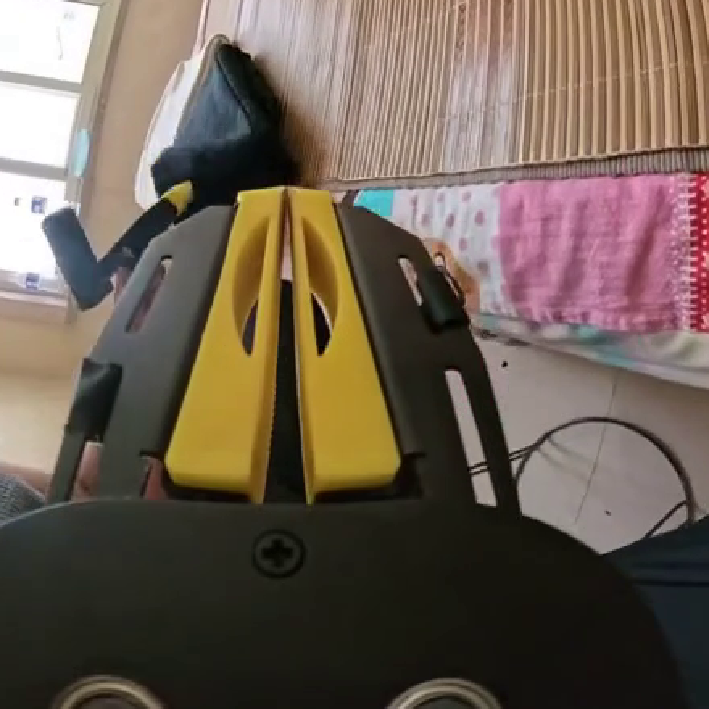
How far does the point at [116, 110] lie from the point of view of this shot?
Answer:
Approximately 146.8 cm
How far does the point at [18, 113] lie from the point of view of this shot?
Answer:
Approximately 138.9 cm
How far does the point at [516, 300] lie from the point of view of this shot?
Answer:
Approximately 30.7 cm
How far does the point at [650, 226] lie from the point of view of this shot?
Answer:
Approximately 21.2 cm
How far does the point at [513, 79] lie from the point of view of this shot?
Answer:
Approximately 27.3 cm
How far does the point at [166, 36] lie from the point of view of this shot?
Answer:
Approximately 142.2 cm
